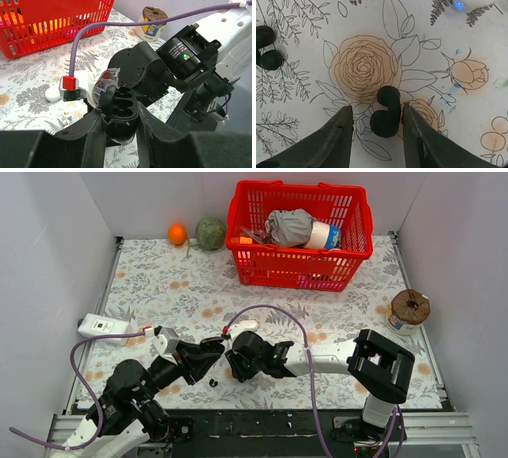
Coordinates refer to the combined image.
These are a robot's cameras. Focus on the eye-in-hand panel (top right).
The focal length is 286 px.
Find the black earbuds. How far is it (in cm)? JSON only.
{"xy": [386, 113], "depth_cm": 16.1}
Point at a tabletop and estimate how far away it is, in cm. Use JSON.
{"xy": [496, 137], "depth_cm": 15.2}
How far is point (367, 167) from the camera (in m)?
0.173
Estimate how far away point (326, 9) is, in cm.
16.1
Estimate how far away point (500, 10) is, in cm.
14.0
